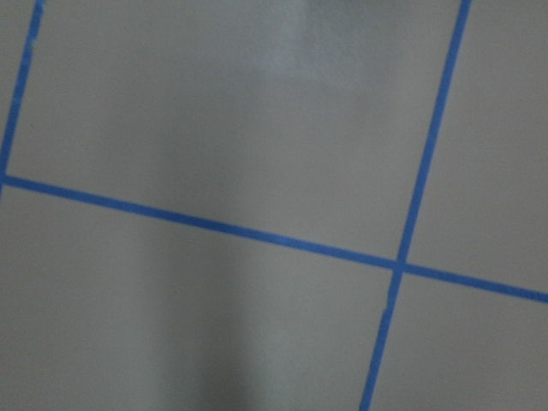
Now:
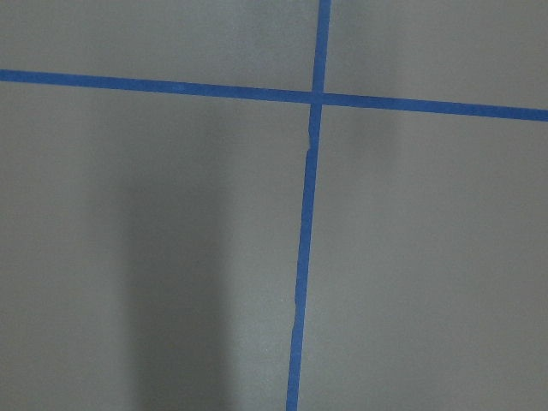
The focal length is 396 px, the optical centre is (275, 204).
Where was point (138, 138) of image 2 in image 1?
[238, 277]
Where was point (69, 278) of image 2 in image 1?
[157, 390]
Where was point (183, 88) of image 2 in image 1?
[284, 241]
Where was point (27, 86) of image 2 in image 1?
[148, 219]
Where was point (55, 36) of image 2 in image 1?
[179, 179]
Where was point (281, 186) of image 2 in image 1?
[356, 336]
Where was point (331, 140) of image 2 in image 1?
[405, 303]
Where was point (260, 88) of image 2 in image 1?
[351, 250]
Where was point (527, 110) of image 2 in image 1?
out of view
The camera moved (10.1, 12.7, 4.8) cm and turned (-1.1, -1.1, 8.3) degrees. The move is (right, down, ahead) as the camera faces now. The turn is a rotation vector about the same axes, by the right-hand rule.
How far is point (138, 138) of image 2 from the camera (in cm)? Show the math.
Same point in image 1: (238, 277)
Lens distortion: small
Without the rotation = (238, 277) rotated by (1.1, 1.1, -8.3) degrees = (256, 273)
Disparity in y = 273 − 138 = 135 px
Pixels from centre = 273 − 204 = 69 px
Depth = (focal length × move down − pixels from centre × move ahead) ÷ disparity = (396 × 12.7 − 69 × 4.8) ÷ 135 = (5029.2 − 331.2) ÷ 135 = 4698 ÷ 135 = 34.8 cm
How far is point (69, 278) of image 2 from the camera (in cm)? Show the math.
Same point in image 1: (157, 390)
Lens distortion: small
Without the rotation = (157, 390) rotated by (1.1, 1.1, -8.3) degrees = (193, 394)
Disparity in x = 193 − 69 = 124 px
Pixels from centre = 193 − 275 = -82 px
Depth = (focal length × move right − pixels from centre × move ahead) ÷ disparity = (396 × 10.1 − (-82) × 4.8) ÷ 124 = (3999.6 − (-393.6)) ÷ 124 = 4393.2 ÷ 124 = 35.4 cm
